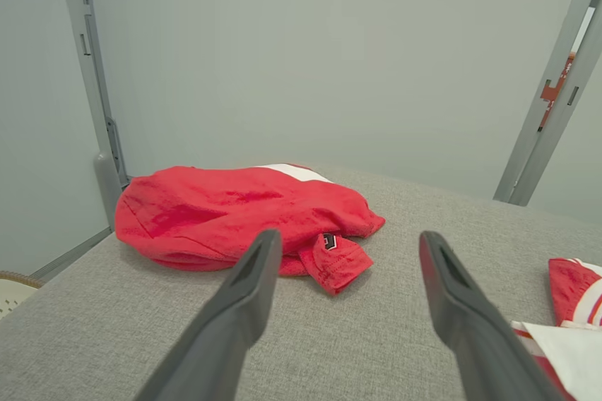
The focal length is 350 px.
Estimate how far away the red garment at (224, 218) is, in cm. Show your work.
Real size ≈ 19.4 cm
Opposite edges: (119, 201), (343, 238)
Apparent size = sqrt((343 - 119)^2 + (238 - 201)^2) = 227 px
Distance = focal length * real size / apparent size = 350 * 19.4 / 227 = 29.9 cm
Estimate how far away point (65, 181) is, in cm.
60.6
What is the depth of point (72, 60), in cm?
56.0
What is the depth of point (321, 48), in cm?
68.5
